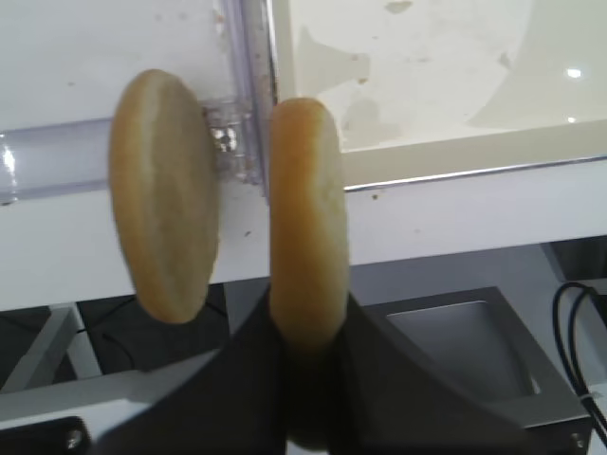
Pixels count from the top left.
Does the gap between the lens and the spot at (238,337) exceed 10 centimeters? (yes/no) No
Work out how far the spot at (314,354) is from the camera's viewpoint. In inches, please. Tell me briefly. Measured from the camera, the spot at (314,354) is 4 inches away.
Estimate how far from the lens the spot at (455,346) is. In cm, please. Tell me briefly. The estimated depth of the spot at (455,346) from the camera is 47 centimeters.
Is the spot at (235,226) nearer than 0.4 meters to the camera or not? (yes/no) Yes
